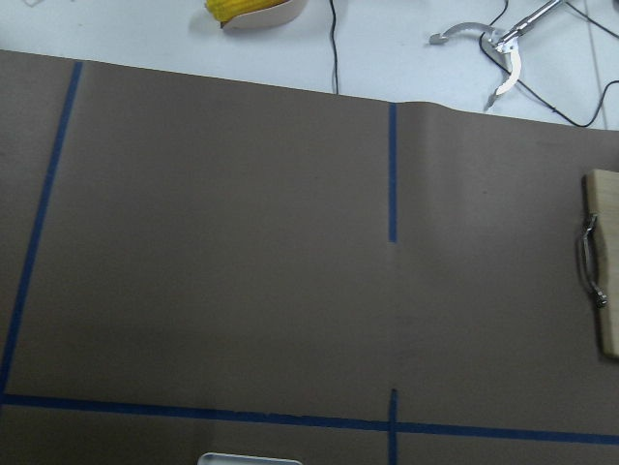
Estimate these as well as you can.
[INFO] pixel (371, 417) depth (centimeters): 47.8
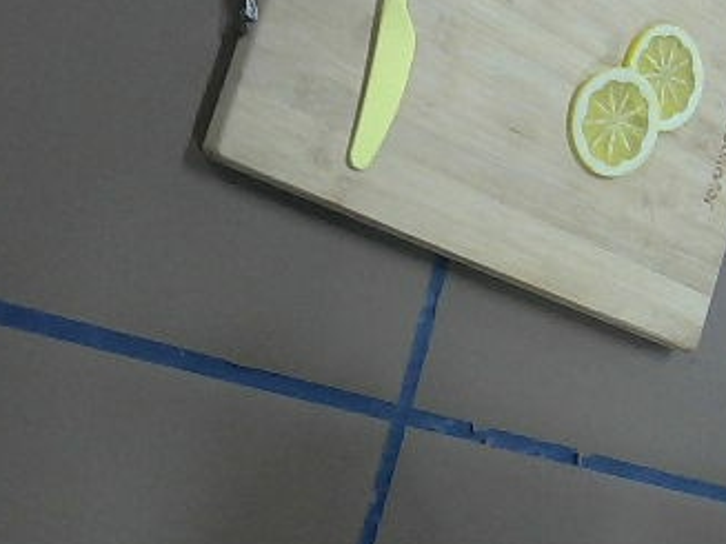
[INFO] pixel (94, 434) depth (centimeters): 46.3
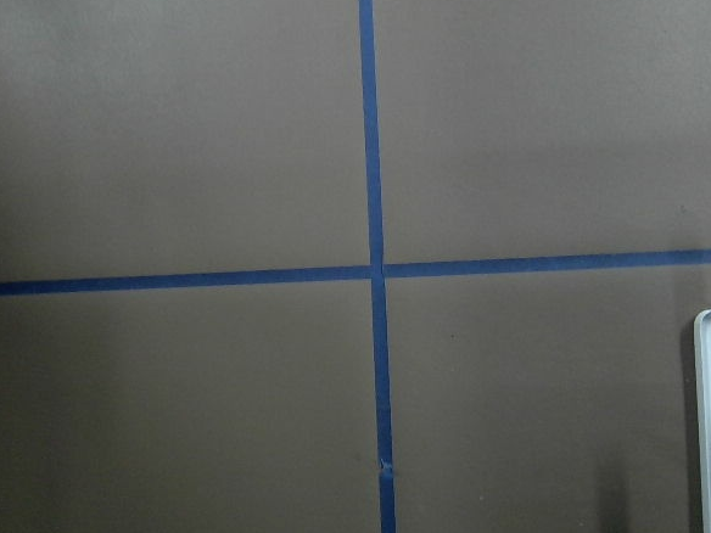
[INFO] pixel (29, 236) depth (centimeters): 41.8
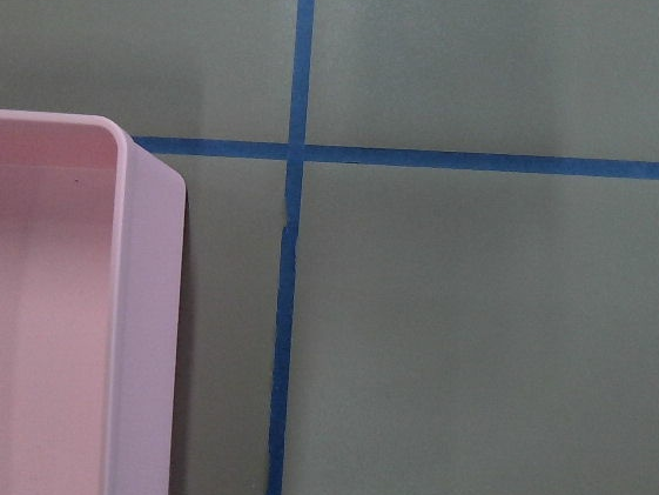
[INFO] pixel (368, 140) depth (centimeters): 32.8
